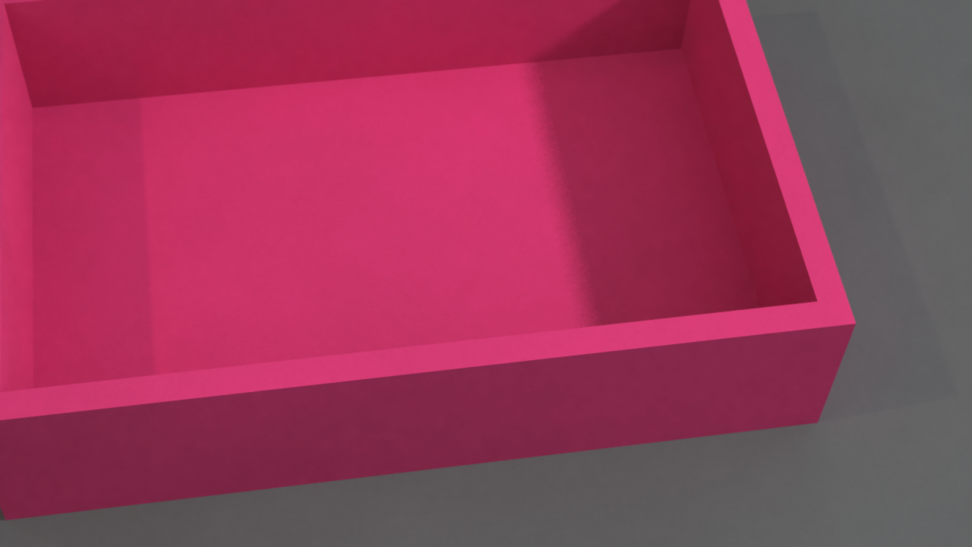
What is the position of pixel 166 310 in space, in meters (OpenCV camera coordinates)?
(-0.063, 0.007, 0.336)

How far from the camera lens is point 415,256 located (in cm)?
34.6

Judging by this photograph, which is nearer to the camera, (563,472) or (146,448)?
(146,448)

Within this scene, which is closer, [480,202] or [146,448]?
[146,448]

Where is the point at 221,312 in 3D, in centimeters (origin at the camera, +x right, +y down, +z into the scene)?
(-5.2, 0.8, 33.6)

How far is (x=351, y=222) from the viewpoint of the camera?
1.150ft

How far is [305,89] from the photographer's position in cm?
37.1

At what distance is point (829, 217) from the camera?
0.360 metres

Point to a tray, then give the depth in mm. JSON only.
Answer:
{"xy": [391, 236], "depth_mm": 349}

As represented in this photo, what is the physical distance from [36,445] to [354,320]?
0.232ft

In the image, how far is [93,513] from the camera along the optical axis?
313mm

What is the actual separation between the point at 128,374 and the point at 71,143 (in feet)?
0.199

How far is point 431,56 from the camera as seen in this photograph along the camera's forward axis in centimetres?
37.2

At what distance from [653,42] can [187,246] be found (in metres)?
0.114

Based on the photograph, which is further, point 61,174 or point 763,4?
point 763,4

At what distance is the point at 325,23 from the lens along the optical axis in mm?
358

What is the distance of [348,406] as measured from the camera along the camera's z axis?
0.976 feet

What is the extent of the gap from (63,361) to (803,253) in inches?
5.61
